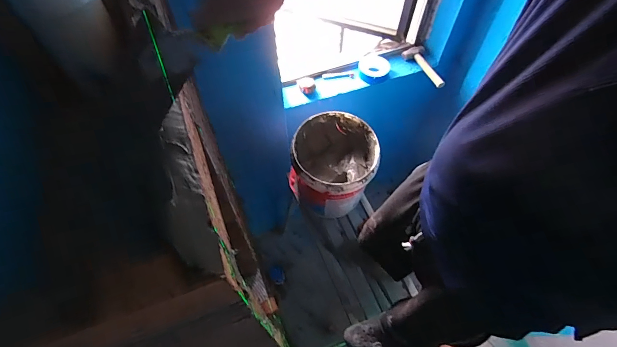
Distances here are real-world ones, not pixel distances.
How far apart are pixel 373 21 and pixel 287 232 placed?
1371mm

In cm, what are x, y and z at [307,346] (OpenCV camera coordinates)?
(-0.6, 91.6, 182.4)

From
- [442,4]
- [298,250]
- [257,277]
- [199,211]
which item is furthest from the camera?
[298,250]

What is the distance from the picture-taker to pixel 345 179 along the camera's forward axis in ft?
4.269

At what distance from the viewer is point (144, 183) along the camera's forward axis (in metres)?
0.595

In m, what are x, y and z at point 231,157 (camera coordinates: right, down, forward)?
(-0.313, -0.064, 1.404)

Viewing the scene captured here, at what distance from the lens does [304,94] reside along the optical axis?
1.433m

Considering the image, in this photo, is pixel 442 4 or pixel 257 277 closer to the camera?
pixel 257 277

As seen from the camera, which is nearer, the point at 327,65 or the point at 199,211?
the point at 199,211

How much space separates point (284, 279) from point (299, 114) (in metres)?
1.061

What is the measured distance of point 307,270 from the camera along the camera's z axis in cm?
213.5

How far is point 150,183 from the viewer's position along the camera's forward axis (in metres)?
0.588

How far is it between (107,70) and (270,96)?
927 millimetres

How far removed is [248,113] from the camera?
1.409 meters

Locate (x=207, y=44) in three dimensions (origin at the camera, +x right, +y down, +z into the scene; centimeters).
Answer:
(-11.5, -14.7, 39.3)

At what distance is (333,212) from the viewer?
142.3 centimetres

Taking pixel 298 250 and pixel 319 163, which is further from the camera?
pixel 298 250

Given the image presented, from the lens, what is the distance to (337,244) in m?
1.412

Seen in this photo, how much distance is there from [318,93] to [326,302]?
3.871 feet

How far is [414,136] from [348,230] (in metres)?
0.566

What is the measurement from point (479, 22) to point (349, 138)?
70.4 cm

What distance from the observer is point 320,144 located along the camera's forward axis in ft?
4.616

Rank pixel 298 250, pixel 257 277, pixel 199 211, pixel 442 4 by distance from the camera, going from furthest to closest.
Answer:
pixel 298 250
pixel 442 4
pixel 257 277
pixel 199 211
